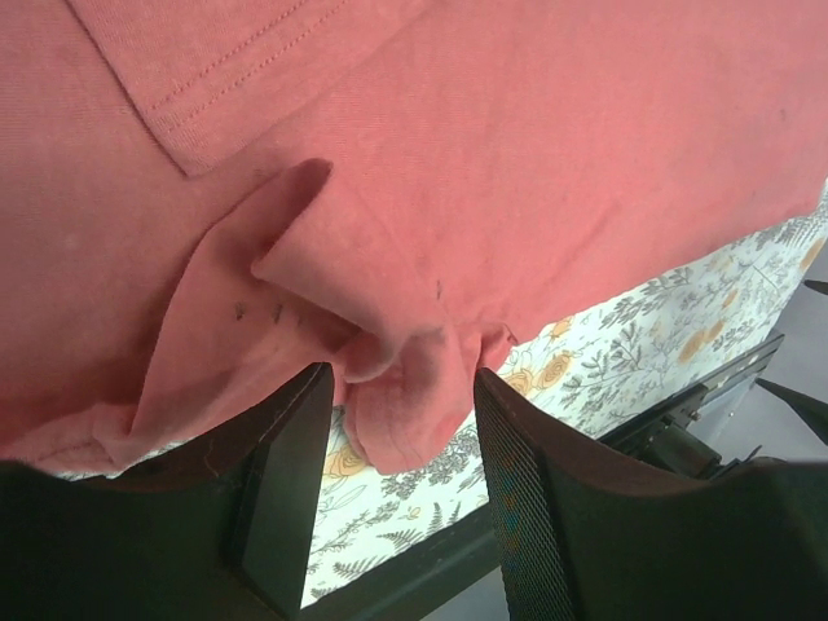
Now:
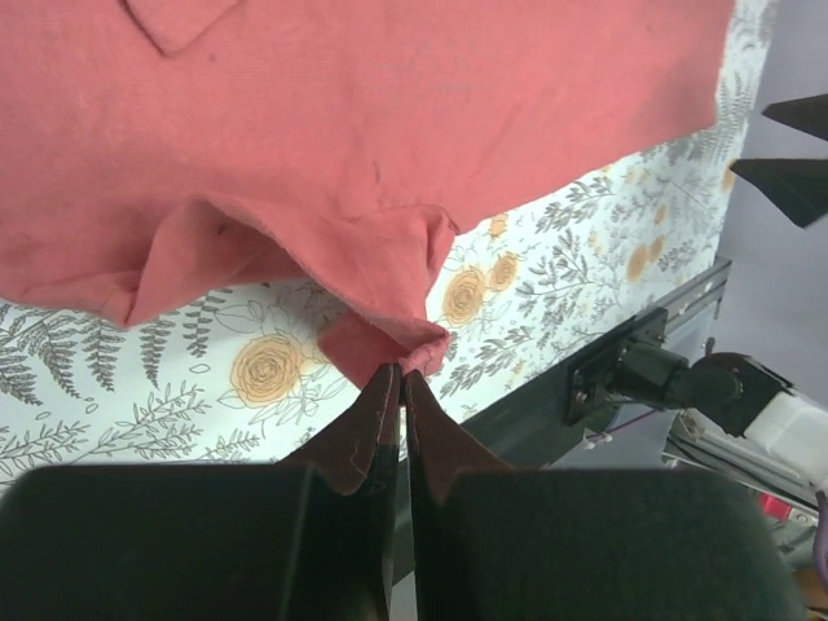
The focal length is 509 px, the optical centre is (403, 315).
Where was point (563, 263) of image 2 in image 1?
[618, 354]
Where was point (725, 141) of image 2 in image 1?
[819, 221]
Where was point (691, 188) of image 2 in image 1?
[769, 270]
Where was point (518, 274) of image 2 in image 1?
[568, 370]
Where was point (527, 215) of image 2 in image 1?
[595, 313]
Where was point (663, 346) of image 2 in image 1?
[691, 423]
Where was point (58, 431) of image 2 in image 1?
hidden
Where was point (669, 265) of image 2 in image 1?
[722, 345]
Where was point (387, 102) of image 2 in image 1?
[471, 211]
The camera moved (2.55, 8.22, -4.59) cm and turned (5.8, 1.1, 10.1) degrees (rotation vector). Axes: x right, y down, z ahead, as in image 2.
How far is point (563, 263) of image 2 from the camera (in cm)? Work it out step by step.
Same point in image 1: (618, 354)
Lens distortion: small
With the camera's turn undone = (618, 354) rotated by (-5.8, -1.1, -10.1) degrees = (617, 368)
Shift in y = 368 - 263 = 105 px
Pixels from centre = 368 - 315 = 53 px
Depth = (focal length × move down - pixels from centre × move ahead) / shift = (509 × 8.22 - 53 × (-4.59)) / 105 = (4183.98 - (-243.27)) / 105 = 4427.25 / 105 = 42.2 cm
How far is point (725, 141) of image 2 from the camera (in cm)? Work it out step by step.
Same point in image 1: (819, 221)
Lens distortion: small
With the camera's turn undone = (819, 221) rotated by (-5.8, -1.1, -10.1) degrees = (777, 206)
Shift in y = 206 - 141 = 65 px
Pixels from centre = 206 - 315 = -109 px
Depth = (focal length × move down - pixels from centre × move ahead) / shift = (509 × 8.22 - (-109) × (-4.59)) / 65 = (4183.98 - 500.31) / 65 = 3683.67 / 65 = 56.7 cm
